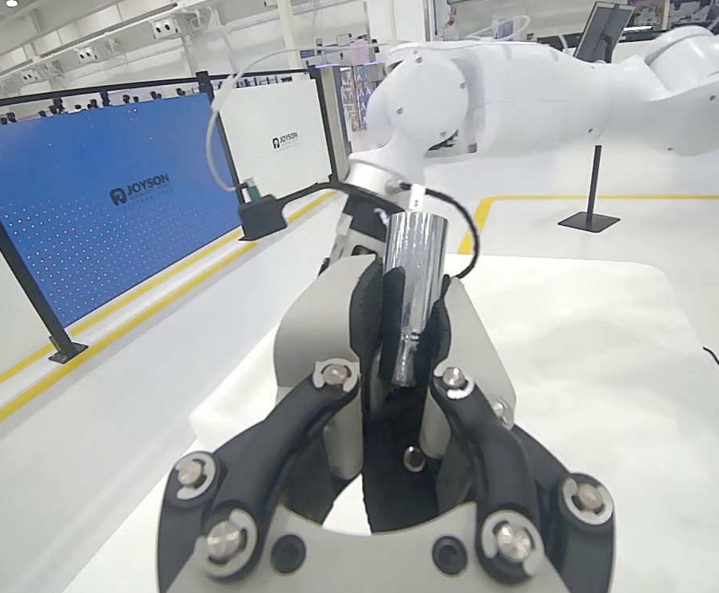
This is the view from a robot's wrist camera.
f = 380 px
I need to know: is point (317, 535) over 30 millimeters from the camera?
Yes.
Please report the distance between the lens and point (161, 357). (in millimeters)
The distance between the lens and point (161, 357) is 1790 millimeters.
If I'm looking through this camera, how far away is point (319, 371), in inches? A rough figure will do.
Point (319, 371) has a depth from the camera of 3 inches.
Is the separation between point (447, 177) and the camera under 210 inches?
Yes.
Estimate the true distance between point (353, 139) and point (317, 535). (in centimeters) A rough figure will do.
The estimated distance from point (317, 535) to point (353, 139) is 554 centimeters.
